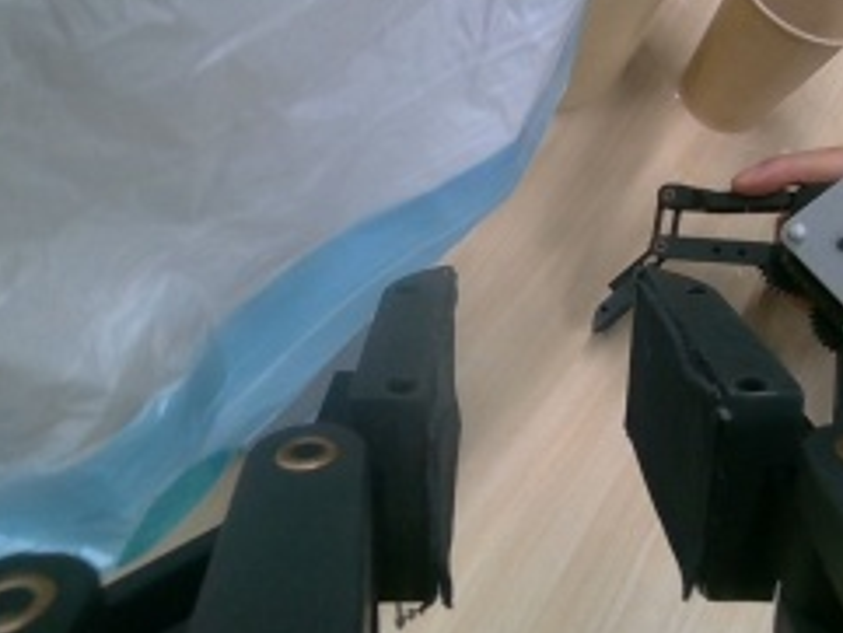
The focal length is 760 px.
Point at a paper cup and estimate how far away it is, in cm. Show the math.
Position in the image: (757, 64)
Opposite edges: (716, 18), (816, 68)
Apparent size = √((816 - 716)² + (68 - 18)²) = 112 px
Physical size ≈ 5.7 cm
Depth = focal length × physical size / apparent size = 760 × 5.7 / 112 = 38.7 cm
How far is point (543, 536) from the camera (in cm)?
30.0
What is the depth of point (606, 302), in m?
0.34
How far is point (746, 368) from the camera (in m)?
0.08
